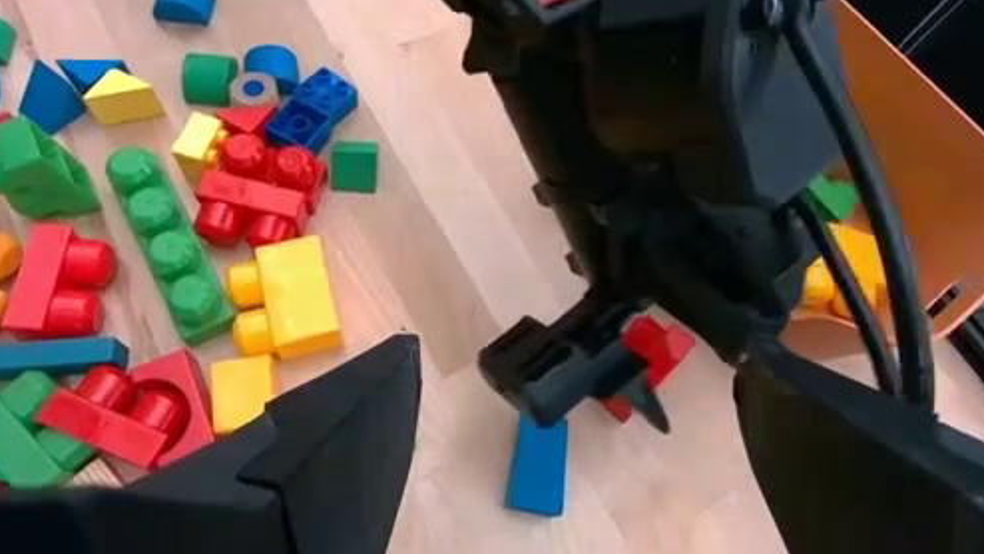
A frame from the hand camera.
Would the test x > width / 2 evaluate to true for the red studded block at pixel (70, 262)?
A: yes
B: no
B: no
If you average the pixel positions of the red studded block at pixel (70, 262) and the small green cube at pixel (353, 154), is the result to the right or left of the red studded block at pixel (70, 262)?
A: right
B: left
A: right
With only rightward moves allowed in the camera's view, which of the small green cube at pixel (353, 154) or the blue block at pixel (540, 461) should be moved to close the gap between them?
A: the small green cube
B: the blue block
A: the small green cube
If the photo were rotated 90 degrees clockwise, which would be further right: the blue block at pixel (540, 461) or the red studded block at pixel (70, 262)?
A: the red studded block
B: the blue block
A: the red studded block
